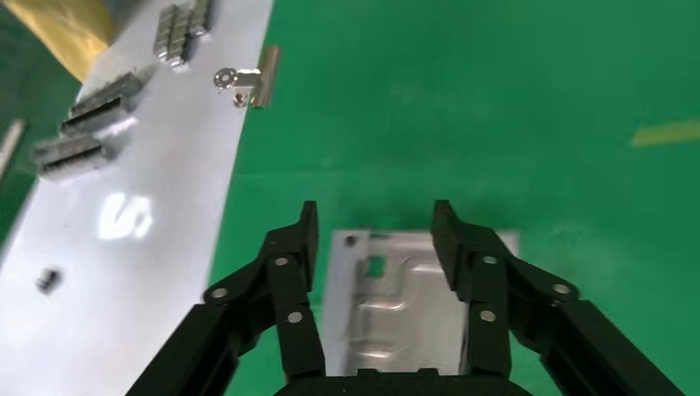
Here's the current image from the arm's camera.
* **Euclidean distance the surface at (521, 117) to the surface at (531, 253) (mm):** 101
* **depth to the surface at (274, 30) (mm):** 375
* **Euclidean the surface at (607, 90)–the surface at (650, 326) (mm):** 157
